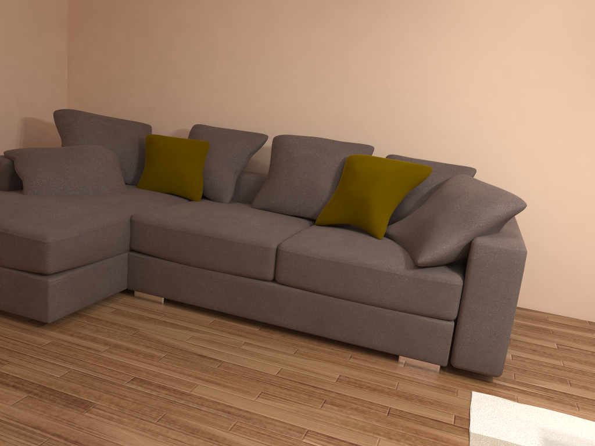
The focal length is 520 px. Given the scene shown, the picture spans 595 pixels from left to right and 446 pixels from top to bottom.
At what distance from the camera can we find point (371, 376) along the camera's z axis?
2.64 metres

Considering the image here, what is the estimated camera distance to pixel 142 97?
15.5ft

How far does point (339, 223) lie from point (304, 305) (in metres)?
0.67

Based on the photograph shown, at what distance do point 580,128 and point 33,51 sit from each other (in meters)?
4.49

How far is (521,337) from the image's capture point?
11.0 ft

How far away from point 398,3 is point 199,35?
1702mm

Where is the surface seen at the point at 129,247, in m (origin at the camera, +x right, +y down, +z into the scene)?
(-1.07, 0.16, 3.28)

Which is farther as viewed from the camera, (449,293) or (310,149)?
(310,149)

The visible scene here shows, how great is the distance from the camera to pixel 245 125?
443 cm

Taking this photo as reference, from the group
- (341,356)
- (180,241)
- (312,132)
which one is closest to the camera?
(341,356)

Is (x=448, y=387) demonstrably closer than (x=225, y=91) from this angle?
Yes

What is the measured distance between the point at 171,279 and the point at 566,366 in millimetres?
2403

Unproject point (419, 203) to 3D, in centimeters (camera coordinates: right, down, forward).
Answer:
(78, -12, 327)

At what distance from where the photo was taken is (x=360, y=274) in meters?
2.77

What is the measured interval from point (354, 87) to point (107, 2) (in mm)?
2442

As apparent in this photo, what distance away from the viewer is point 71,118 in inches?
158

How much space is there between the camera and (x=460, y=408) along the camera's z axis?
7.98 ft

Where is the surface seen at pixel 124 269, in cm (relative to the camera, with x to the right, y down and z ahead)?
(-110, 30, 328)

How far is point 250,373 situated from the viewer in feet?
8.38

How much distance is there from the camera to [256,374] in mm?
2544

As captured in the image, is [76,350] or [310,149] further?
[310,149]

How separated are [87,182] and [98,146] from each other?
1.33 ft

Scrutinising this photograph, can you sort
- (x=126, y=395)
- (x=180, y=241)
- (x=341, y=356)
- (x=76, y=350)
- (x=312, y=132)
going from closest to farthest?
1. (x=126, y=395)
2. (x=76, y=350)
3. (x=341, y=356)
4. (x=180, y=241)
5. (x=312, y=132)
